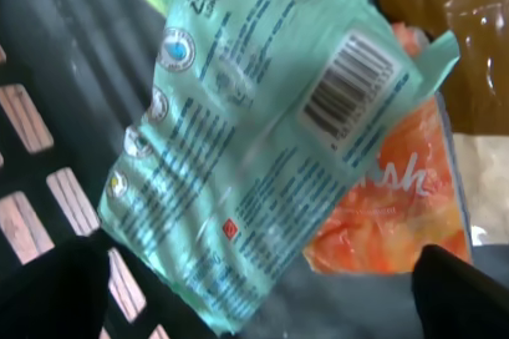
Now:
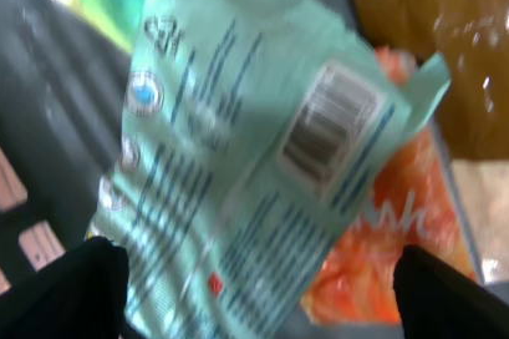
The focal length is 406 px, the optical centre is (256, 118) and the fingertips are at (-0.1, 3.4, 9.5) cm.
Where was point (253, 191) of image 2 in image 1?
[273, 144]
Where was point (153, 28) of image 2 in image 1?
out of view
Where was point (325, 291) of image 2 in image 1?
[326, 243]
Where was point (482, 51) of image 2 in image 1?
[487, 34]
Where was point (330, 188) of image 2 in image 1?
[345, 144]
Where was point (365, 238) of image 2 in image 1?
[367, 196]
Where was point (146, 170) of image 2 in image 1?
[172, 121]
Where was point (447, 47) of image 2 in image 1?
[456, 28]
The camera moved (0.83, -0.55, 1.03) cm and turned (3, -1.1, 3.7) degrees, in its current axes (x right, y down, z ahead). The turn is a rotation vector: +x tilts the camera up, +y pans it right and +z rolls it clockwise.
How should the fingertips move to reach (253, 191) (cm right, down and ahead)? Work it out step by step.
In image 1: (273, 144)
Lens distortion: small
Without the rotation = (273, 144) rotated by (-3, 1.1, -3.7) degrees = (283, 164)
Shift in x = 283 − 253 = 30 px
Pixels from centre = 283 − 256 = 27 px
Depth = (focal length × move right − pixels from centre × move ahead) / shift = (406 × 0.83 − 27 × 1.03) / 30 = (336.98 − 27.81) / 30 = 309.17 / 30 = 10.3 cm
Right of the camera = (x − centre x) × depth / focal length = (253 − 256) × 10.3 / 406 = -0.1 cm
Down from the camera = (y − centre y) × depth / focal length = (191 − 118) × 10.3 / 406 = 1.9 cm
Offset = (right, down, depth) − fingertips = (-0.1, 1.9, 10.3) − (-0.1, 3.4, 9.5) = (0.0, -1.5, 0.8) cm
Is that point where the fingertips would close? maybe
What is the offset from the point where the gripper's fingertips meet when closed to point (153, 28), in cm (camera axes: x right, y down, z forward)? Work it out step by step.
In image 1: out of view, so can't triangulate
Depth ≈ 10.5 cm
Right of the camera = (x − centre x) × depth / focal length = (153 − 256) × 10.5 / 406 = -2.7 cm
Down from the camera = (y − centre y) × depth / focal length = (28 − 118) × 10.5 / 406 = -2.3 cm
Offset = (right, down, depth) − fingertips = (-2.7, -2.3, 10.5) − (-0.1, 3.4, 9.5) = (-2.6, -5.7, 1.0) cm
Is that point where the fingertips would close? no
